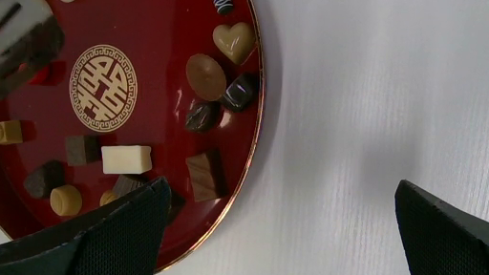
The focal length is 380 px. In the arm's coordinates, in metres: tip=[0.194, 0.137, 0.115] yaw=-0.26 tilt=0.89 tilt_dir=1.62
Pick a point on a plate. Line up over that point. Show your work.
Plate: at (153, 29)
Where the gripper would land: (338, 165)
Error right in the picture ~ -0.141 m
Error up in the picture ~ 0.098 m
Picture right, in the arm's axes = (cos(yaw), sin(yaw)) = (cos(-0.26), sin(-0.26)) = (0.966, -0.257)
Picture up, in the arm's axes = (-sin(yaw), cos(yaw)) = (0.257, 0.966)
Move = error right * picture right + error up * picture up = -0.141 * (0.966, -0.257) + 0.098 * (0.257, 0.966) = (-0.111, 0.131) m
Target = tip + move = (0.194, 0.137) + (-0.111, 0.131) = (0.083, 0.268) m
Distance to move = sqrt((-0.111)**2 + 0.131**2) = 0.172 m
Lined up to begin with (within 0.02 m)? 0.172 >= 0.02, so no
